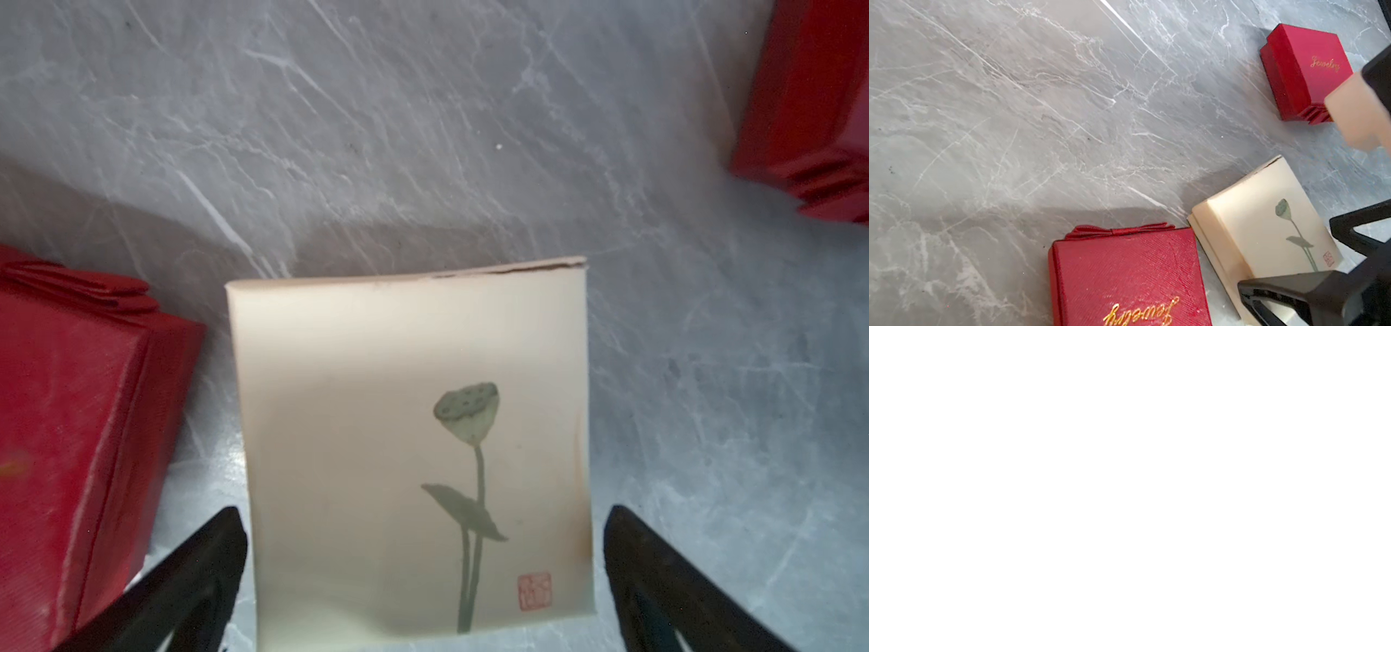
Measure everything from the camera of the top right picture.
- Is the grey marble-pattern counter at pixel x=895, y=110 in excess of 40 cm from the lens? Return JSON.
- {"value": false}
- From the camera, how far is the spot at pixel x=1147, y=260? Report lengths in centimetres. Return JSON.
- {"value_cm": 17.7}
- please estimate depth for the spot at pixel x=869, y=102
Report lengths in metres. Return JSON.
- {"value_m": 0.195}
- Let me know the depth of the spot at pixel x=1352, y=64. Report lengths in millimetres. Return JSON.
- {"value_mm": 409}
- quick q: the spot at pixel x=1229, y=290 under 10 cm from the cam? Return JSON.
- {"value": false}
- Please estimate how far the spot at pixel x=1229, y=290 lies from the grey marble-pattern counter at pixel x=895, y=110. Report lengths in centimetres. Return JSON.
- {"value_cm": 23.7}
